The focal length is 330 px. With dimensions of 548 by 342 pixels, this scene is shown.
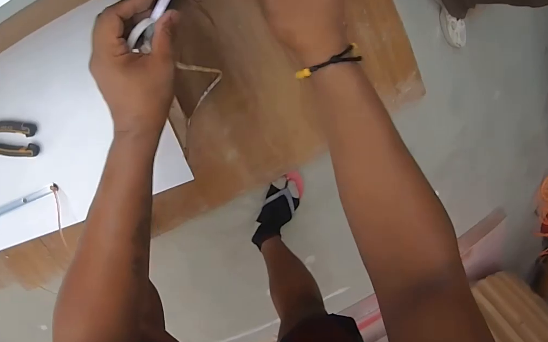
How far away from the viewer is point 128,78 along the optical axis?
0.253m

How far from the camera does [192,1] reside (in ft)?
2.409

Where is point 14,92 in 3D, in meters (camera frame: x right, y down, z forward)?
(-0.395, -0.123, 0.391)

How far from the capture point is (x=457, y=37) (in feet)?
3.184

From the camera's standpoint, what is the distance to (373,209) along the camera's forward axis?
285 mm

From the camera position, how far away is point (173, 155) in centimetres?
48.3

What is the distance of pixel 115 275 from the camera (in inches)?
10.40

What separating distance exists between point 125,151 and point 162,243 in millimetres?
706

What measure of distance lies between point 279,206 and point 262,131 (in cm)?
26.2

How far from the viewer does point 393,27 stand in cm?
83.3

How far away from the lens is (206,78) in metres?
0.792

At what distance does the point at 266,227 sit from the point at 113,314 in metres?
0.752

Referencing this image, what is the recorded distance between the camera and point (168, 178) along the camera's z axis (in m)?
0.492

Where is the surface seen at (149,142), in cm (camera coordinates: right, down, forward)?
(-11.4, -2.6, 29.1)

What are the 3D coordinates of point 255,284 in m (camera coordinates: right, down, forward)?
(-0.055, 0.411, 1.163)

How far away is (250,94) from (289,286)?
19.04 inches
